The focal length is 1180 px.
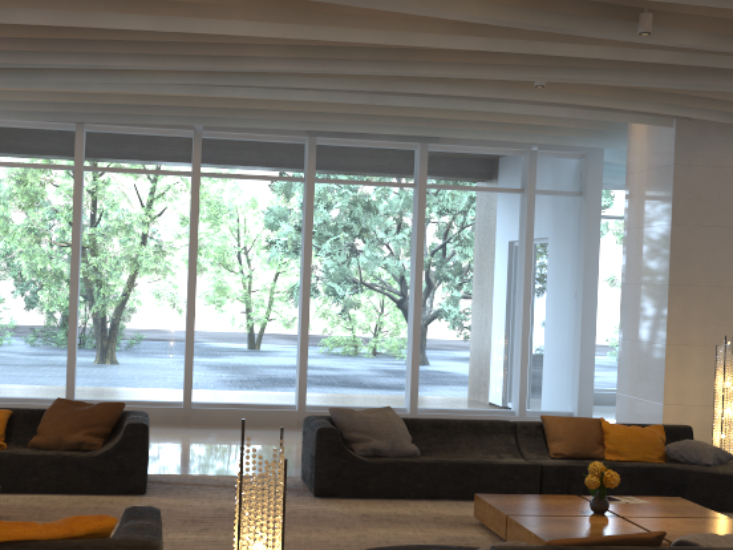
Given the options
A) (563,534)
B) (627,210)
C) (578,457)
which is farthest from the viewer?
(627,210)

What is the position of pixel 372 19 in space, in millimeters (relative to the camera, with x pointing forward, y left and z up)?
(8553, -39, 1844)

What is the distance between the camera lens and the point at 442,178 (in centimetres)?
1471

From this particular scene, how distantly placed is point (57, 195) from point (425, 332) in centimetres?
477

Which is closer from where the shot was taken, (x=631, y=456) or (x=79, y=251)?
(x=631, y=456)

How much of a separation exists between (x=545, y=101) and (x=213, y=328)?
16.2 feet

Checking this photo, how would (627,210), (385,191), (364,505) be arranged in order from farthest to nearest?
(385,191)
(627,210)
(364,505)

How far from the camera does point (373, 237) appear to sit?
1455 cm

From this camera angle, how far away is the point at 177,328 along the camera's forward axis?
46.3 feet

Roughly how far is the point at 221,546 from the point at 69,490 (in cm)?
203

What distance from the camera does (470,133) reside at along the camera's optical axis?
545 inches

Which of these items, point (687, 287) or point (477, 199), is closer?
point (687, 287)

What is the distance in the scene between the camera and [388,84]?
35.2ft

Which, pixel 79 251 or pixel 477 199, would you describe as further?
pixel 477 199

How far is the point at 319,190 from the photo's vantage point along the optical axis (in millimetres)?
14436

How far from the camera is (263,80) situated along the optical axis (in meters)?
10.7

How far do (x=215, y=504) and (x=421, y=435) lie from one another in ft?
6.94

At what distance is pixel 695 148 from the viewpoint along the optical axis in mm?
12458

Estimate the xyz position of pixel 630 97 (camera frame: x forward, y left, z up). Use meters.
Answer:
(11.19, -2.46, 1.66)

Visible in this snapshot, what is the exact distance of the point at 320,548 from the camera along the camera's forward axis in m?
7.62

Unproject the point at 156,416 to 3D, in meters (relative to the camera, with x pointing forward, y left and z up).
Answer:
(13.85, 2.50, -1.68)

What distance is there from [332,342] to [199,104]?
11.0 feet

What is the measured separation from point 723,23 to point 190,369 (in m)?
7.76
